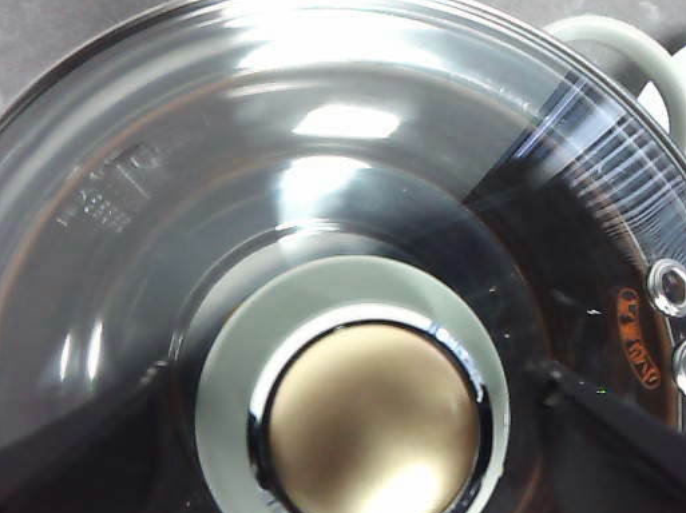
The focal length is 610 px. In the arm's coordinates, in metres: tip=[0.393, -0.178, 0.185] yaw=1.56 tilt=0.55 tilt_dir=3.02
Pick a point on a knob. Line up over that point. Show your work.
Knob: pixel (373, 429)
Going straight down, the gripper lands at: (349, 377)
Error right in the image ≈ 0.004 m
Error up in the image ≈ -0.010 m
Image right, in the arm's axes = (cos(yaw), sin(yaw)) = (cos(1.56), sin(1.56)) = (0.011, 1.000)
Image up, in the arm's axes = (-sin(yaw), cos(yaw)) = (-1.000, 0.011)
Move = error right * image right + error up * image up = 0.004 * (0.011, 1.000) + (-0.010) * (-1.000, 0.011) = (0.010, 0.004) m
Target = tip + move = (0.393, -0.178) + (0.010, 0.004) = (0.403, -0.174) m
Length of the move = sqrt(0.010^2 + 0.004^2) = 0.011 m
Already lined up (within 0.02 m)? 0.011 < 0.02, so yes
